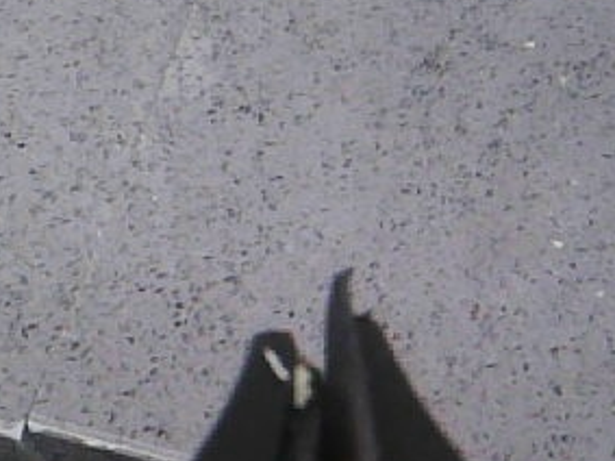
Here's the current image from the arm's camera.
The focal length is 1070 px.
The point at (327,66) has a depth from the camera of 34.6 cm.
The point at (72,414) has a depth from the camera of 29.2 cm.
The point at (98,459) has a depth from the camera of 29.4 cm.
